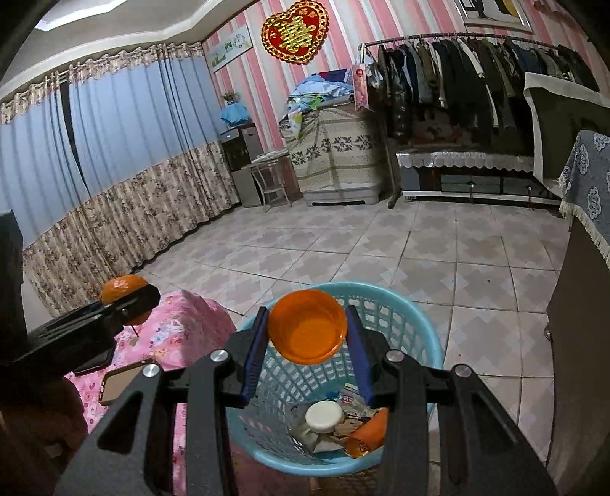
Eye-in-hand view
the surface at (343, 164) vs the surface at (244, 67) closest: The surface at (343, 164)
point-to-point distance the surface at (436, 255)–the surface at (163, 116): 2.97 m
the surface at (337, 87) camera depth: 1.53 m
